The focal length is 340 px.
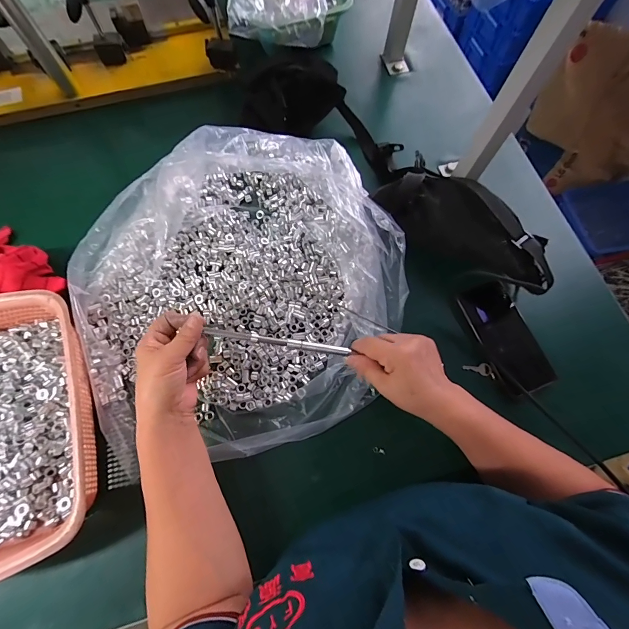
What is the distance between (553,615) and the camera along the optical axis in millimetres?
168

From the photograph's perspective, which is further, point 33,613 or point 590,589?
point 33,613

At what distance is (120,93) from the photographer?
601 millimetres

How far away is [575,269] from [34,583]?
0.800 meters

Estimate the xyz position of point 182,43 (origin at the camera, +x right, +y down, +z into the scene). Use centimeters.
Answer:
(-24.8, -50.8, 63.1)

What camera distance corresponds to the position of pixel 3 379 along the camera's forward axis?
42.2cm

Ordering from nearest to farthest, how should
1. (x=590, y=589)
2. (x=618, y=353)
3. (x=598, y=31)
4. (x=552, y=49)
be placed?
(x=590, y=589)
(x=552, y=49)
(x=618, y=353)
(x=598, y=31)

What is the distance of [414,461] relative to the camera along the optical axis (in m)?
0.423

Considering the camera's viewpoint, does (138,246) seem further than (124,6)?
No

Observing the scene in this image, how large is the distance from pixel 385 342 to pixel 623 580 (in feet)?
0.817

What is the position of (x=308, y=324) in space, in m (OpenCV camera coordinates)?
(-0.008, 0.014, 0.475)

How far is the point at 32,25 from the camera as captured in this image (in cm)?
49.0

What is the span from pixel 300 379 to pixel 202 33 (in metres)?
0.675

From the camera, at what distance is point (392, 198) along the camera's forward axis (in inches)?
18.89

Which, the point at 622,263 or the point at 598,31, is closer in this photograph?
the point at 598,31

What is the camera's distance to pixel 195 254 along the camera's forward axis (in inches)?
20.04

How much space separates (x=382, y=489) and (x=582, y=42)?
1.336 meters

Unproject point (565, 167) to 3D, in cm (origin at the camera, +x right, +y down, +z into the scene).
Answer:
(92.1, -53.9, 123.5)

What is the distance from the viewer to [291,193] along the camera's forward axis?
53.6cm

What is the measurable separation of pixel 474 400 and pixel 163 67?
0.763 m

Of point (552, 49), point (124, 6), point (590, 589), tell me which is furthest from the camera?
point (124, 6)

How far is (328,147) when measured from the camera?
19.66 inches

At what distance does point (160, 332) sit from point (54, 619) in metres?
0.331
